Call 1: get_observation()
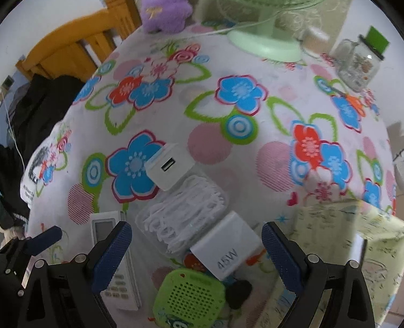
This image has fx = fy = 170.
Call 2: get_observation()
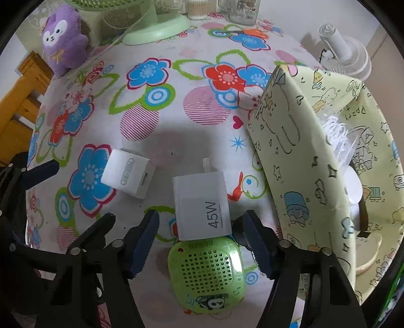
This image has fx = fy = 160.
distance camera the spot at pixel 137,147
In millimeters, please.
About 170 mm from the camera.
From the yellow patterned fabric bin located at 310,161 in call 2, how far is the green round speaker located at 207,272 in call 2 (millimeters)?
Around 129 mm.
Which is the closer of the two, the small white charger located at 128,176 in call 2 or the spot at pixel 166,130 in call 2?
It looks like the small white charger located at 128,176 in call 2 is nearer.
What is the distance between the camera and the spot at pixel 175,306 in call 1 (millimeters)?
Depth: 130 mm.
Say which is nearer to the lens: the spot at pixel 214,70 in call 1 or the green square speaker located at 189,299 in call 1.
That would be the green square speaker located at 189,299 in call 1.
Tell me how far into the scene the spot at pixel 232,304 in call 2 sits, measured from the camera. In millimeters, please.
117 mm.
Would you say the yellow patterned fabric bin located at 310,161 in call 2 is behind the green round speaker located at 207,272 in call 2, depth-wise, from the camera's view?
no
